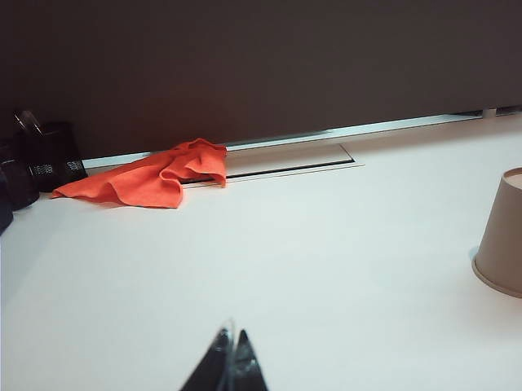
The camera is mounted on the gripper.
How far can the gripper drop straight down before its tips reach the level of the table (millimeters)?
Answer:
The tips are 161 mm up.
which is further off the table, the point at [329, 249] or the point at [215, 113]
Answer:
It's the point at [215, 113].
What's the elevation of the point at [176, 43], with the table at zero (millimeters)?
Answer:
It's 201 mm up.
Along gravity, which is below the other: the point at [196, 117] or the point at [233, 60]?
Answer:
It's the point at [196, 117].
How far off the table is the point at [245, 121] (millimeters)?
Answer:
Its height is 58 mm.
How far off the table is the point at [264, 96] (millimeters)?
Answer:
Its height is 98 mm.
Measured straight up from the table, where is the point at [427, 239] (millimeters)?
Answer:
Its height is 0 mm.
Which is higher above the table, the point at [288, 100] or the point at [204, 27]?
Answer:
It's the point at [204, 27].
